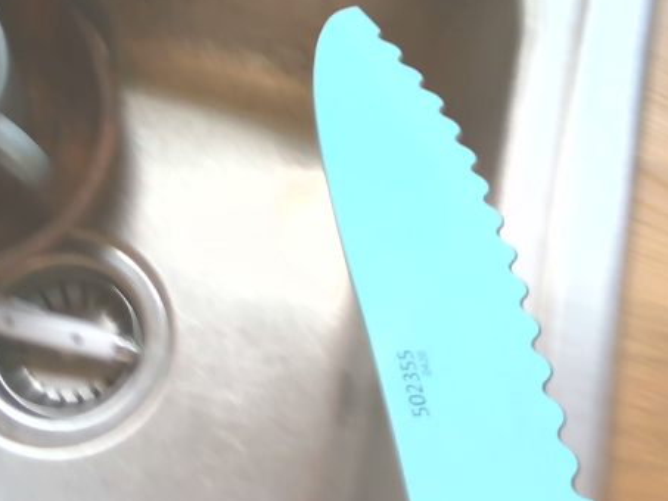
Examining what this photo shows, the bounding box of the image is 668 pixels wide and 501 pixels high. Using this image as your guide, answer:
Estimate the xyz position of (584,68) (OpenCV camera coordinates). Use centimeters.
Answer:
(8.4, -6.1, 30.6)

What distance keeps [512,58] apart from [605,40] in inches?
1.20

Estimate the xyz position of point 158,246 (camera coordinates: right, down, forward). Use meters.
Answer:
(-0.097, -0.002, 0.491)

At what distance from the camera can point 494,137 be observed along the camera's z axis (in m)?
0.312

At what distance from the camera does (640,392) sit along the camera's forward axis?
29.2 cm

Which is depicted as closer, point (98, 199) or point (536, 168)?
point (536, 168)

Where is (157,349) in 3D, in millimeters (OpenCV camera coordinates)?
(-95, 54, 478)

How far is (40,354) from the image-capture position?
0.482 m

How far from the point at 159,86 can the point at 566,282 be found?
300 mm

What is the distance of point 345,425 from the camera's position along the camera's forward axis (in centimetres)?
47.9

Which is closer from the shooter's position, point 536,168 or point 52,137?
point 536,168

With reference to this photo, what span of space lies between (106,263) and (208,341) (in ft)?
0.230

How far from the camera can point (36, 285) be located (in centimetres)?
48.2

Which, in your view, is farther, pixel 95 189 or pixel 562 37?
pixel 95 189

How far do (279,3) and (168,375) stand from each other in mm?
206

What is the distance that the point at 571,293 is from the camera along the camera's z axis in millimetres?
286

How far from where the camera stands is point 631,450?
11.36 inches

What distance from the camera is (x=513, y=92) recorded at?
0.998 ft

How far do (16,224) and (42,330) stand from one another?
0.057 metres

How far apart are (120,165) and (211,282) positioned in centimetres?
8.4

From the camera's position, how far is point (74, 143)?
469mm
